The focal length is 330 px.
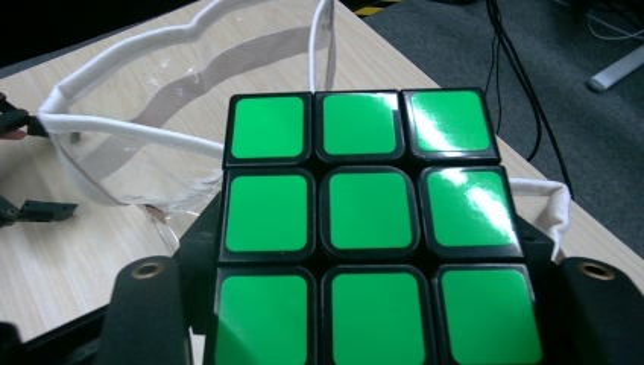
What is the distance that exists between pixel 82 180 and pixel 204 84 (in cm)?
9.0

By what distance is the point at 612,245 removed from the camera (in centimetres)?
35.2

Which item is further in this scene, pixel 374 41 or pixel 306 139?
pixel 374 41

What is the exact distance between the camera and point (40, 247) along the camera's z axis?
0.32 m

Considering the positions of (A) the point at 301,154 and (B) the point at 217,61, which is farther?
(B) the point at 217,61

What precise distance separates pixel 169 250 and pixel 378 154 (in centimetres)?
31.2

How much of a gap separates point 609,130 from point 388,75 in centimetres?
137.5

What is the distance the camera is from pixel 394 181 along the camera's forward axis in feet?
0.20

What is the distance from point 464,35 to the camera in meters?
1.50

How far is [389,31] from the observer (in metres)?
1.49

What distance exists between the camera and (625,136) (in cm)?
130.1

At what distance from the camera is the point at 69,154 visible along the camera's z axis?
0.16 metres

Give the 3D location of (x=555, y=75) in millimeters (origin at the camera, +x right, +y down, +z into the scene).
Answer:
(1020, -466, 1429)

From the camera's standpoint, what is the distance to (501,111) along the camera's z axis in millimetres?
1313

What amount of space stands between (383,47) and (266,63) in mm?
286

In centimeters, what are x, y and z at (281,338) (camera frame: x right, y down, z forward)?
(-0.6, 2.4, 5.1)

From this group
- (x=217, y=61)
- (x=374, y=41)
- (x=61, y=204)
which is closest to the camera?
(x=217, y=61)

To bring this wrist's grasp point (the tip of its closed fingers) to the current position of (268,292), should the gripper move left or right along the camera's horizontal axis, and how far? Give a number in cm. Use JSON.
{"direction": "left", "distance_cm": 1.8}

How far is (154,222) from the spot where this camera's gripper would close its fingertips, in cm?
28.4

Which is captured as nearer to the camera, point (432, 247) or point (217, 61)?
point (432, 247)

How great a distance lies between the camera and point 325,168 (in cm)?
6.3

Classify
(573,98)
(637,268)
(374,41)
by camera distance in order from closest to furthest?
(637,268), (374,41), (573,98)

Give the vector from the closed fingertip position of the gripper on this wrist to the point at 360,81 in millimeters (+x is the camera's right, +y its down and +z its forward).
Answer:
(43, -139, 320)

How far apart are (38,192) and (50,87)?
144mm

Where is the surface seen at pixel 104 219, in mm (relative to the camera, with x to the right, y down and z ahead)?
(-219, 38, 331)

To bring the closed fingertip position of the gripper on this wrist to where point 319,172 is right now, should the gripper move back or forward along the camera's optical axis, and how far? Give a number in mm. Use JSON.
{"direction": "back", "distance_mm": 48}

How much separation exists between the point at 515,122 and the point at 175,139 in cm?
143.0
